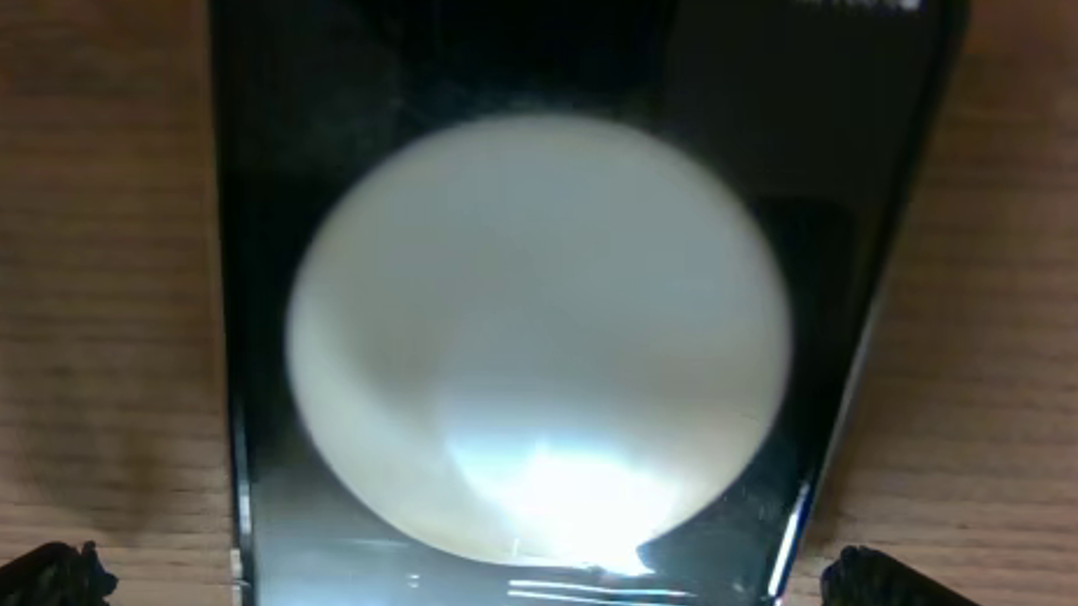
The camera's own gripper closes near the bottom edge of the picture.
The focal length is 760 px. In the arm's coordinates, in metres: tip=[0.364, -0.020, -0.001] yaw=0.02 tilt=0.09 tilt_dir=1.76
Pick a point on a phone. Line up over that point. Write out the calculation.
Phone: at (727, 33)
Going straight down, the gripper lands at: (459, 583)
Offset right in the image ~ 0.026 m
Offset up in the image ~ 0.066 m
Image right, in the arm's axes = (cos(yaw), sin(yaw)) = (cos(0.02), sin(0.02)) = (1.000, 0.020)
Image up, in the arm's axes = (-sin(yaw), cos(yaw)) = (-0.020, 1.000)
Move = offset right * image right + offset up * image up = 0.026 * (1.000, 0.020) + 0.066 * (-0.020, 1.000) = (0.025, 0.067) m
Target = tip + move = (0.364, -0.020) + (0.025, 0.067) = (0.389, 0.047) m
Length of the move = sqrt(0.025**2 + 0.067**2) = 0.072 m
Lined up to begin with (within 0.02 m)? 0.072 >= 0.02, so no
